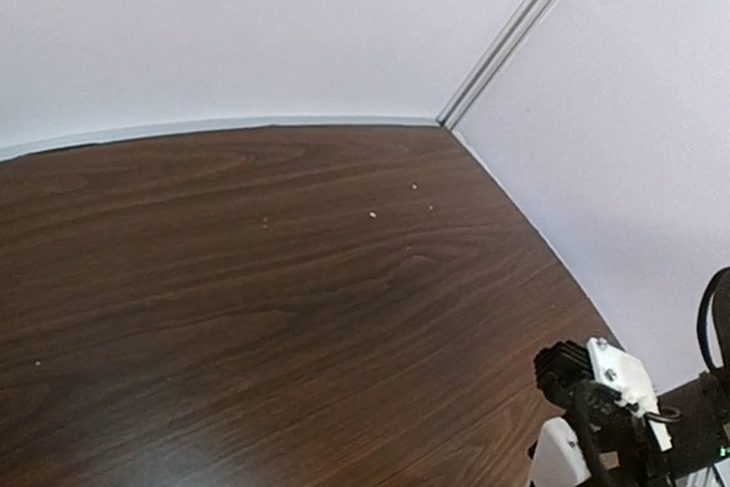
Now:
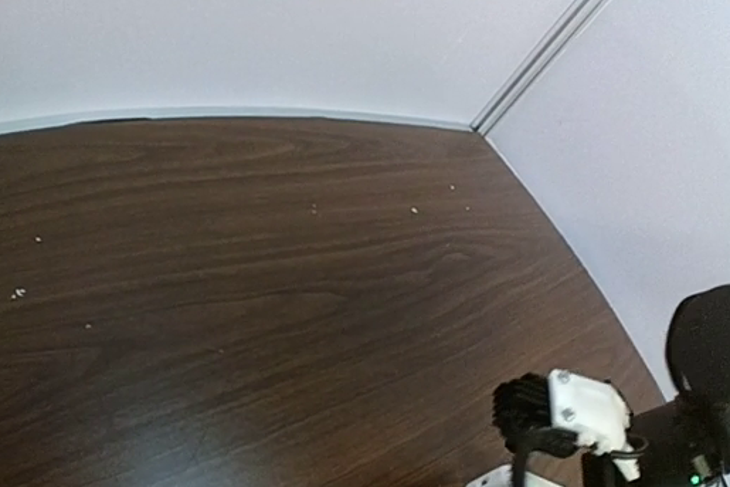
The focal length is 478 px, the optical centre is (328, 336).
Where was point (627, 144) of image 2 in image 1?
[597, 129]
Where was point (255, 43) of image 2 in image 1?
[199, 57]
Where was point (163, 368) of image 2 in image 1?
[111, 400]
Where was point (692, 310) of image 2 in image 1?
moved
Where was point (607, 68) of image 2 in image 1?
[572, 52]
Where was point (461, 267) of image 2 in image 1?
[423, 270]
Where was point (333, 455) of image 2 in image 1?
[286, 477]
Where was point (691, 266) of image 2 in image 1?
[669, 250]
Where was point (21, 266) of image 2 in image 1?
out of view
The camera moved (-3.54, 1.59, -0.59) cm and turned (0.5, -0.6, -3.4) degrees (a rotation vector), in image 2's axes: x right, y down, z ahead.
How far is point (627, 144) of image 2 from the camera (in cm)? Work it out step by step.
Match in image 1: (597, 129)
Lens distortion: too large to triangulate
Estimated depth ~ 62.5 cm
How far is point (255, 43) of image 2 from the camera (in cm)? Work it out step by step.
Match in image 1: (199, 57)
Lens distortion: too large to triangulate
Estimated depth ~ 43.9 cm
